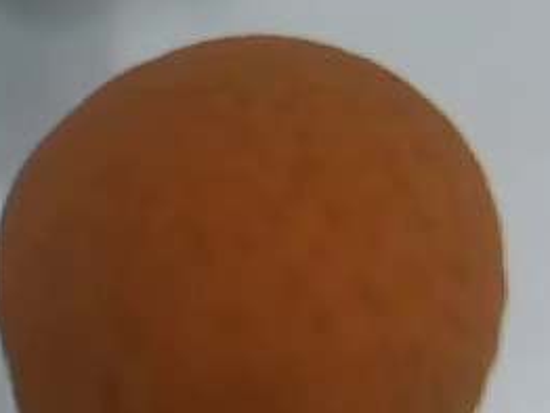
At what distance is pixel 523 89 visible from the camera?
12.76 inches

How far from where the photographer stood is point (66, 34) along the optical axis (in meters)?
0.32

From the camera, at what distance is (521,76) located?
0.32 metres

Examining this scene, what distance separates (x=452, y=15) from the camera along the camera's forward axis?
32.4cm

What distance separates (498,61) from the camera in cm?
32.4

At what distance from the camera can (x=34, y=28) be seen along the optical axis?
0.32 metres

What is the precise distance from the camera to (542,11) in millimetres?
325
